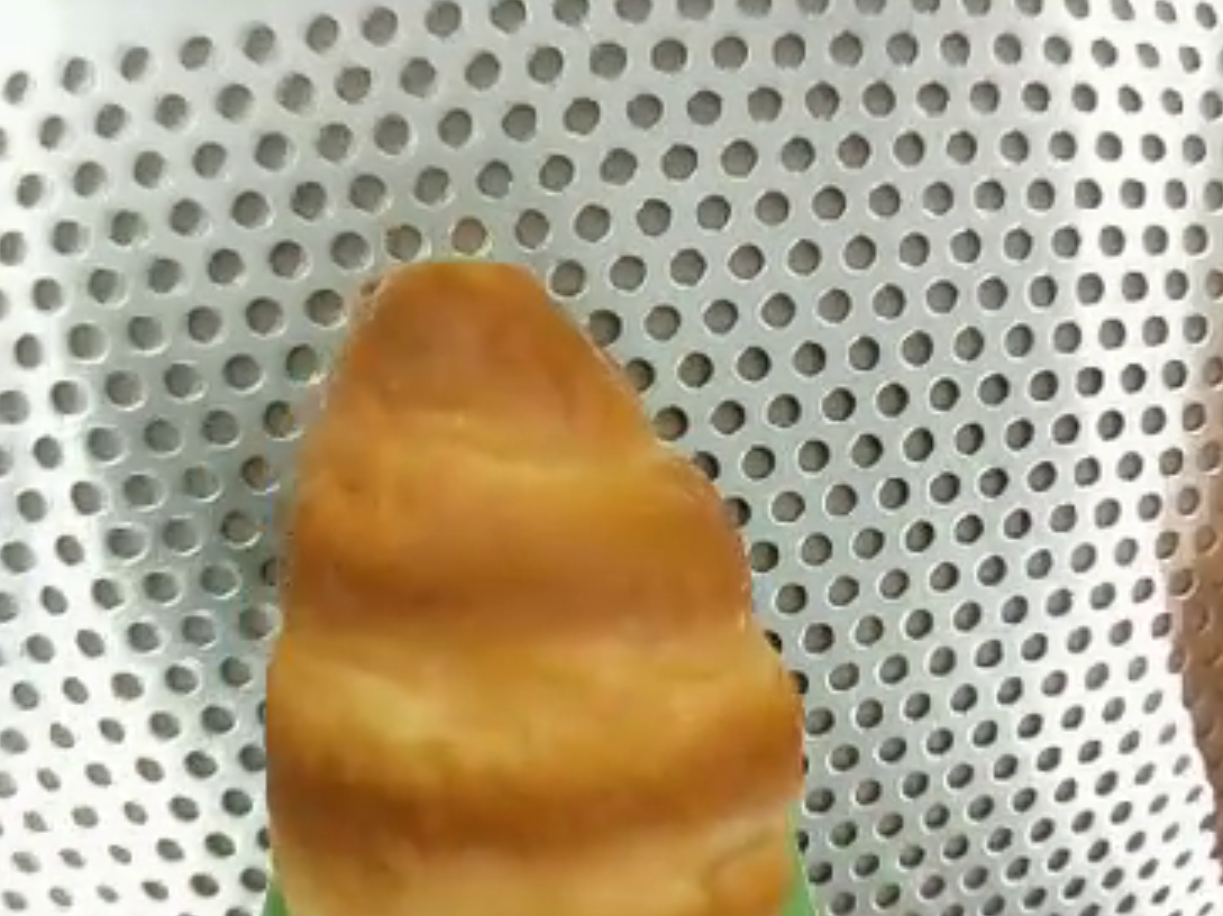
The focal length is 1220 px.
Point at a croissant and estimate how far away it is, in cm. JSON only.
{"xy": [540, 749], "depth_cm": 10.9}
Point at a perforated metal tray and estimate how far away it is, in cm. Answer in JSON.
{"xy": [965, 146], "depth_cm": 15.8}
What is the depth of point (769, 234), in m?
0.16
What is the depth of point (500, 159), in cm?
15.1
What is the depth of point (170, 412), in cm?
15.7
